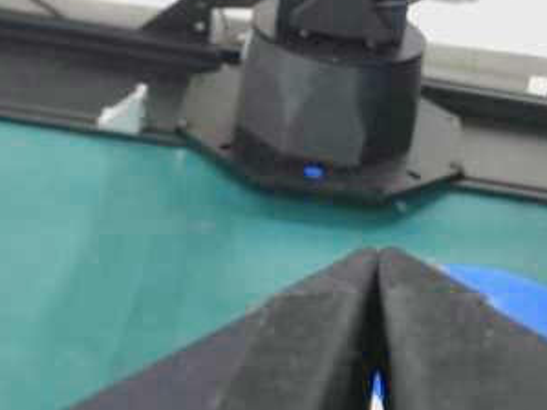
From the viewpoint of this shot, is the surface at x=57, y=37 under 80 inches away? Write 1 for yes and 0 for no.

1

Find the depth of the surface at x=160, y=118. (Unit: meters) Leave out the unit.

0.868

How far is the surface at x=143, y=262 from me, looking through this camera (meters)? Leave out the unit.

0.701

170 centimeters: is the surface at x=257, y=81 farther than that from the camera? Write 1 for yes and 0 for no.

0

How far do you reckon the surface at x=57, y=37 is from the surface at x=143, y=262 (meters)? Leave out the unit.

0.318

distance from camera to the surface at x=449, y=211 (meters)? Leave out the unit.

0.799

